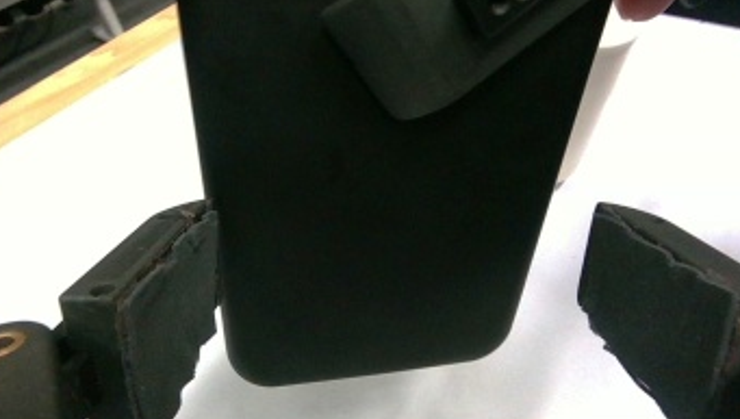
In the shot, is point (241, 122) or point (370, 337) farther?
point (370, 337)

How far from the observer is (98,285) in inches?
2.54

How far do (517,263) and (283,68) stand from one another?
0.082 metres

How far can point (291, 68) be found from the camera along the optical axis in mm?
89

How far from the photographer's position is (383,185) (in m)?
0.107

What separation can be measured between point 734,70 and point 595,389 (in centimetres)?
27.3

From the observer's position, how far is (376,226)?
115 millimetres

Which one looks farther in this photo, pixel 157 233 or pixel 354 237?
pixel 354 237

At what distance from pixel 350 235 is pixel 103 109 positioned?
32.0 centimetres

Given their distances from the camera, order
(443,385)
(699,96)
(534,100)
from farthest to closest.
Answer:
(699,96)
(443,385)
(534,100)

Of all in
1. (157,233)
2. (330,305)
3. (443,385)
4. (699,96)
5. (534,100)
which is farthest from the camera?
(699,96)

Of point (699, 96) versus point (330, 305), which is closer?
point (330, 305)

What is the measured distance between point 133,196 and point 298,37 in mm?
245

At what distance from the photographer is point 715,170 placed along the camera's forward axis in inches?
10.87

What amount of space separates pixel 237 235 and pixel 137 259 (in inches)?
1.01

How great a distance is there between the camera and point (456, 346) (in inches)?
5.69

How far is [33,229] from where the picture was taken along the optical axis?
0.276 m

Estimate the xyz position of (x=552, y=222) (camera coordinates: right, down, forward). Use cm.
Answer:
(9.9, 0.7, 25.8)

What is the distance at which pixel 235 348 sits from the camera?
0.130 meters

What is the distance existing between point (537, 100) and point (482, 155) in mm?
16

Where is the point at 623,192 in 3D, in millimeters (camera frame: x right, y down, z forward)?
(144, -10, 270)

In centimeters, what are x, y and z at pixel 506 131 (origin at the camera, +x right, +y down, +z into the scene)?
(3.0, -1.7, 10.3)

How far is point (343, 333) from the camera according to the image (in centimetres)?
13.3
